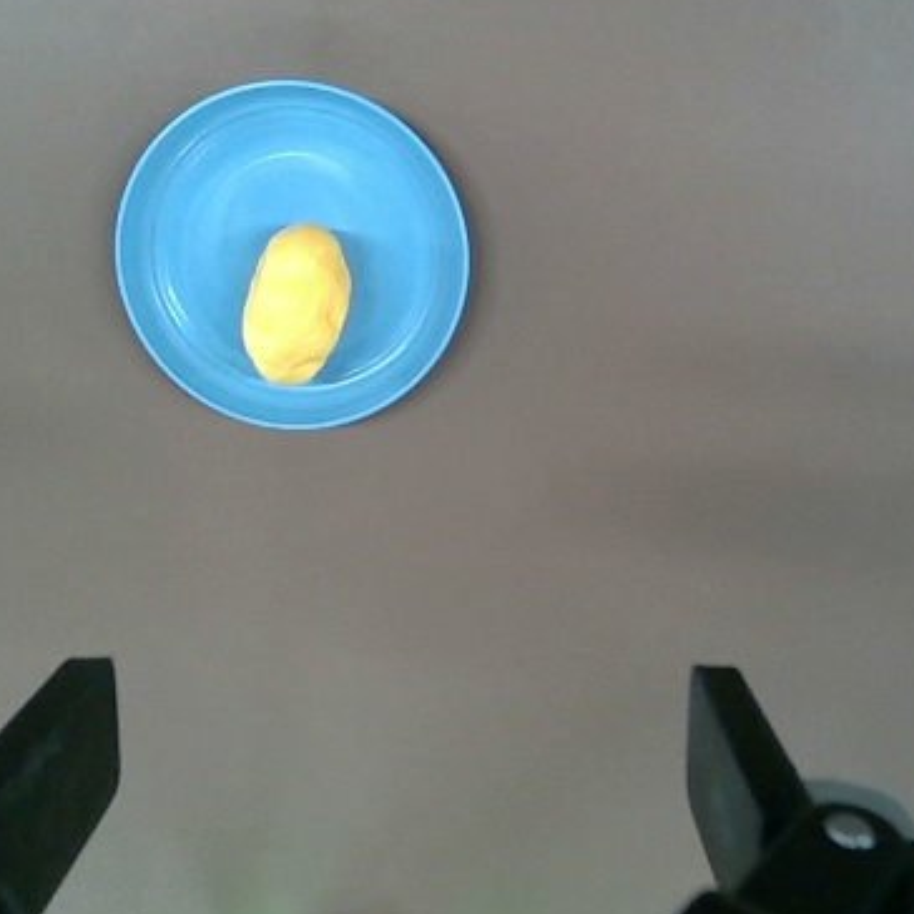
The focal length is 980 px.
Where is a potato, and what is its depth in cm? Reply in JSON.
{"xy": [300, 300], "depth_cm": 51.8}
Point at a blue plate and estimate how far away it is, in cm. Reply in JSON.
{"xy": [272, 156], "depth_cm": 55.2}
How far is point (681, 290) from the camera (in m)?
0.576
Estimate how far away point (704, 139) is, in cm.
55.7
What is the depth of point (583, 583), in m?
0.617
